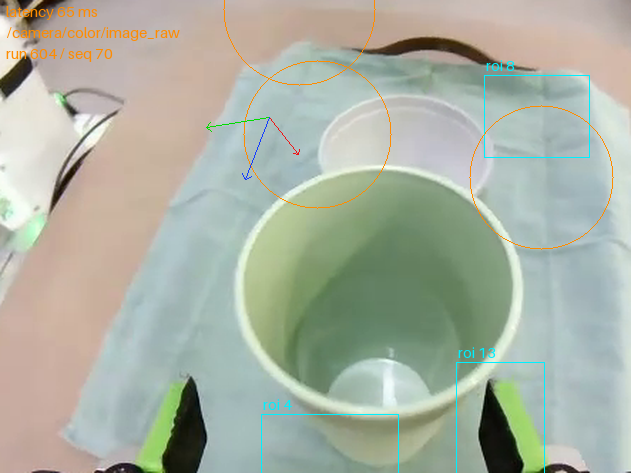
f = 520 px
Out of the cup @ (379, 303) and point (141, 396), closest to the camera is the cup @ (379, 303).
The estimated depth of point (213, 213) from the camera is 14.4 inches.
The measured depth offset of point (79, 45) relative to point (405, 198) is 83.3 inches.
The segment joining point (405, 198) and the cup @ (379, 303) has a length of 2.7 inches.
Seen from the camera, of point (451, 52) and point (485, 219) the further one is point (451, 52).
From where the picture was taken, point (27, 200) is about 22.5 inches away.
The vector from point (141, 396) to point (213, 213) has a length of 5.5 inches.
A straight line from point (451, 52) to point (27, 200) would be 20.1 inches long.
